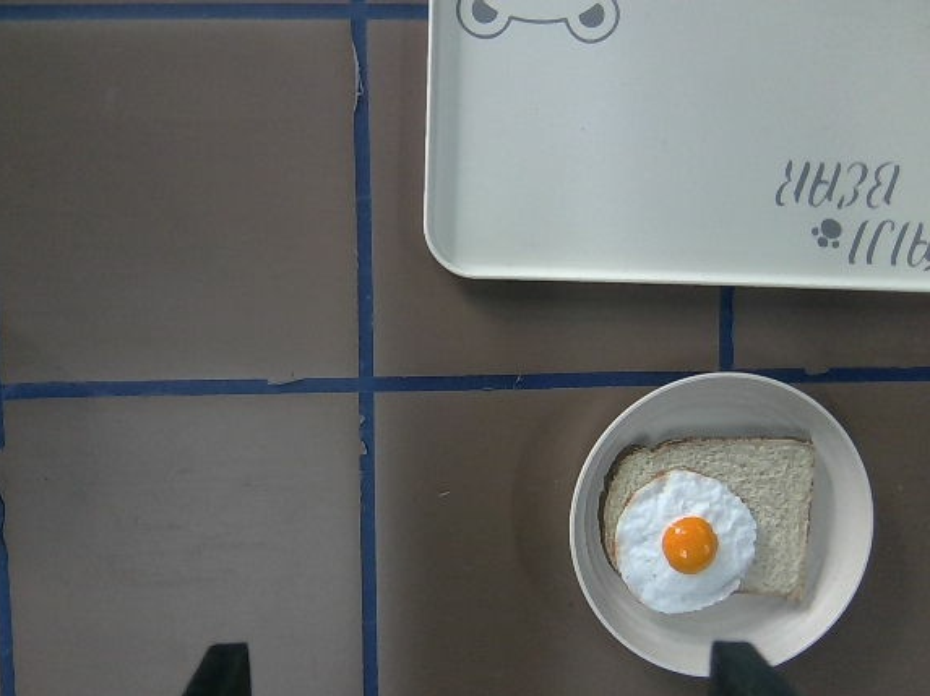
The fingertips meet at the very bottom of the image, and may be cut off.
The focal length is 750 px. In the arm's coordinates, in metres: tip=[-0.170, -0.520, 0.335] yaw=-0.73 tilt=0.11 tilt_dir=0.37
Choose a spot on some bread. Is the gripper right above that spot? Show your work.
Bread: pixel (770, 471)
Going straight down, the gripper lands at: (413, 469)
Gap right in the picture ≈ 0.231 m
Gap up in the picture ≈ -0.004 m
Picture right, in the arm's axes = (cos(yaw), sin(yaw)) = (cos(-0.73), sin(-0.73)) = (0.745, -0.667)
Picture up, in the arm's axes = (-sin(yaw), cos(yaw)) = (0.667, 0.745)
Move = gap right × picture right + gap up × picture up = 0.231 × (0.745, -0.667) + (-0.004) × (0.667, 0.745) = (0.169, -0.157) m
Goal = tip + move = (-0.170, -0.520) + (0.169, -0.157) = (-0.001, -0.677) m
Length of the move = √(0.169² + (-0.157)²) = 0.231 m
Lined up (within 0.02 m)? 0.231 ≥ 0.02, so no
